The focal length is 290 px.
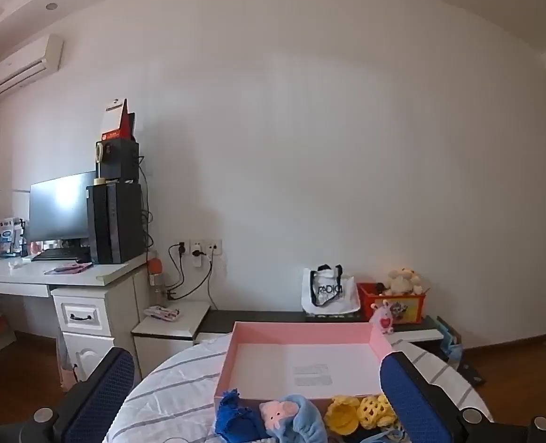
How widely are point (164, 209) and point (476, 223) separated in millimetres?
1744

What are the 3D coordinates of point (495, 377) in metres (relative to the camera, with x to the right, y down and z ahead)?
(1.235, 0.756, 1.093)

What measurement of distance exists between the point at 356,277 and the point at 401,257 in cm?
27.6

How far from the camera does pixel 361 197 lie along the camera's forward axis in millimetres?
1448

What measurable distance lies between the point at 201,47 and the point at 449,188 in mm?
1539

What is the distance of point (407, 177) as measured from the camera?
1441mm

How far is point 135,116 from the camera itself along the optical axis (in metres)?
1.36

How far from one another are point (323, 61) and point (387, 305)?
125.1 centimetres

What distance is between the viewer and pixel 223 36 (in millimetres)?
1391

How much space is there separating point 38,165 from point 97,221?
812mm

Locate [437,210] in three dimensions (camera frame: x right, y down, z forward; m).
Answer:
(0.894, -0.092, 1.449)

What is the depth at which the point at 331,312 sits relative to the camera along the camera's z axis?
1277 millimetres

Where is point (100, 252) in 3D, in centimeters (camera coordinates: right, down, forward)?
(-79.0, 11.6, 119.5)

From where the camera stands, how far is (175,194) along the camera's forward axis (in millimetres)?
1451

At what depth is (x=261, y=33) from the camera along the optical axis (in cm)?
139.1

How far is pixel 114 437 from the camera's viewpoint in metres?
0.22

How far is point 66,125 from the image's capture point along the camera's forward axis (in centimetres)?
141.6

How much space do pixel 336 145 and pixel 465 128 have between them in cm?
83.4
